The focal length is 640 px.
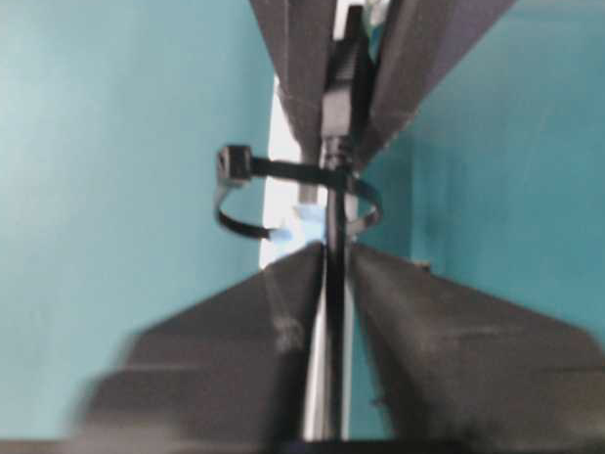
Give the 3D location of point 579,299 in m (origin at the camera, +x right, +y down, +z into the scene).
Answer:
(0.095, 0.025, 0.218)

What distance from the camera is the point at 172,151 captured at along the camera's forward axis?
23.8 centimetres

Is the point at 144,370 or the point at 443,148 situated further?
the point at 443,148

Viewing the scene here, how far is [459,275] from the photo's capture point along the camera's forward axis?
0.728ft

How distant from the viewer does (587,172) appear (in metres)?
0.231

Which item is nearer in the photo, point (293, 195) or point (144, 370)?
point (144, 370)

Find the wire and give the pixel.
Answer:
[334, 314]

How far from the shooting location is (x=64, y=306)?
0.221 m

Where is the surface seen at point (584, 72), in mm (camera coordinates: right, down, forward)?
(107, -59, 242)

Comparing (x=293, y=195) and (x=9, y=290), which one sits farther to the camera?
(x=9, y=290)

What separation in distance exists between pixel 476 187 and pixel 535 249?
3.0 cm

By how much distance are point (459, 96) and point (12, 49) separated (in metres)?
0.177

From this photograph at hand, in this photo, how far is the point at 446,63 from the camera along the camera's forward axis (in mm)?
107

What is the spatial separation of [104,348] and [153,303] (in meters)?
0.022

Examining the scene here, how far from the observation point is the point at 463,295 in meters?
0.098

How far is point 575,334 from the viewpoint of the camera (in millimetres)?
76

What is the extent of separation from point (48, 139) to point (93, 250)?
0.160ft

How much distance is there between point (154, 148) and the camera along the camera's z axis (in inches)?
9.38
